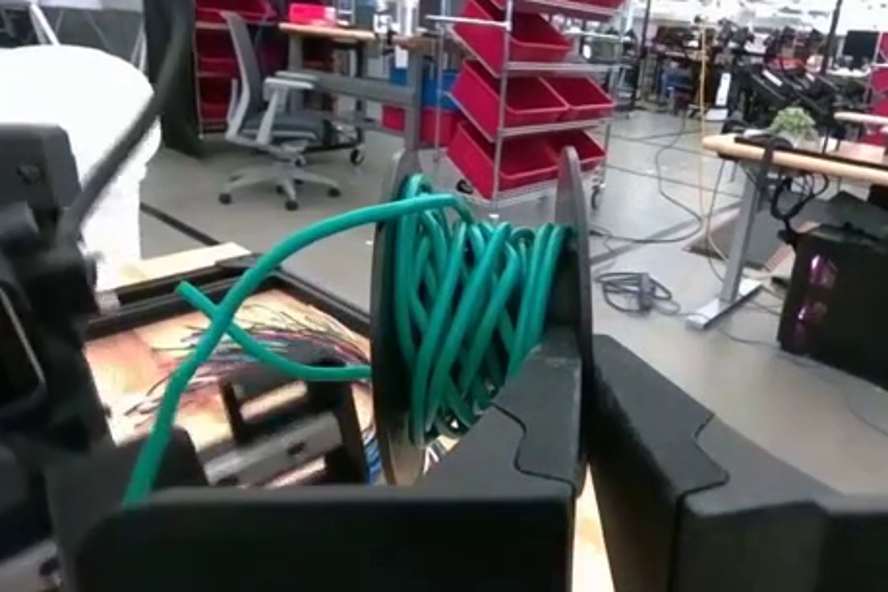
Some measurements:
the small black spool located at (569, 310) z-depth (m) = 0.109
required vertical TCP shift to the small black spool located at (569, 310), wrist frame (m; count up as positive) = +0.007
